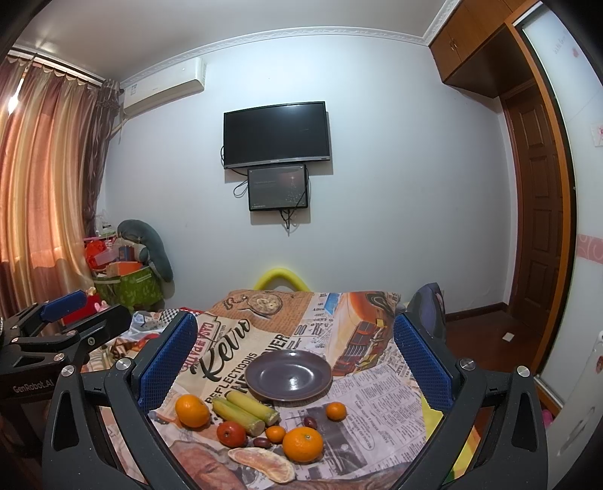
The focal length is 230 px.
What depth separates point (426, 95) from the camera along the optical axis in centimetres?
133.6

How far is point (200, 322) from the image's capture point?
0.694 metres

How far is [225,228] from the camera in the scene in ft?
5.353

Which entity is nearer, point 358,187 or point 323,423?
point 323,423

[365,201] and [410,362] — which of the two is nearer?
[410,362]

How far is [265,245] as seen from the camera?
1628mm

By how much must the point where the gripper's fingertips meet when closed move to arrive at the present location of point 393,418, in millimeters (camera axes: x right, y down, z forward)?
(180, 273, 185)

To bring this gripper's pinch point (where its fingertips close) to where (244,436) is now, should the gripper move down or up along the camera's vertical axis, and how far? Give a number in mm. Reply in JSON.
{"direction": "down", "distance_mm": 262}

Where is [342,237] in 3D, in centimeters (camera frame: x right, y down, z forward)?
(33.1, -8.5, 157.5)

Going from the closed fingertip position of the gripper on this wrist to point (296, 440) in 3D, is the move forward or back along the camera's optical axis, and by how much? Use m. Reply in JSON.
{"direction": "forward", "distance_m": 0.134}

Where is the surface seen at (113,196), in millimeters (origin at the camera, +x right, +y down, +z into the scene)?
(-1712, -502, 1671)

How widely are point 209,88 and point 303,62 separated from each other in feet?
2.557

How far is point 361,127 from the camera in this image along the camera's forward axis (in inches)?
56.84

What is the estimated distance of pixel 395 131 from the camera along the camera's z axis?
142.3 cm

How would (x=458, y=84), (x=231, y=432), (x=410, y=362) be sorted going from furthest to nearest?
1. (x=458, y=84)
2. (x=231, y=432)
3. (x=410, y=362)

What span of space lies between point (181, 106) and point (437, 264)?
7.933 feet

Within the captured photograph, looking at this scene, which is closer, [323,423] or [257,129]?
[323,423]

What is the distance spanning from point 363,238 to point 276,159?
79.6 cm

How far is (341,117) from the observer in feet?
4.738

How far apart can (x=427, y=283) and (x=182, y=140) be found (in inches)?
87.47

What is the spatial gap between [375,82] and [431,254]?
54.48 inches

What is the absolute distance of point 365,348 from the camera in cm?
56.8

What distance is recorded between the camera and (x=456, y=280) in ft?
5.093

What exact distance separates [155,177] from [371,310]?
184.6 centimetres

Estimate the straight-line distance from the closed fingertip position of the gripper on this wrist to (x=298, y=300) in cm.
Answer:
76.8

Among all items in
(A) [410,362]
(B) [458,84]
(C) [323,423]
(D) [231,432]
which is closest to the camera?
(A) [410,362]

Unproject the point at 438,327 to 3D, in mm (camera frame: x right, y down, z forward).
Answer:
(977, 528, 1294)
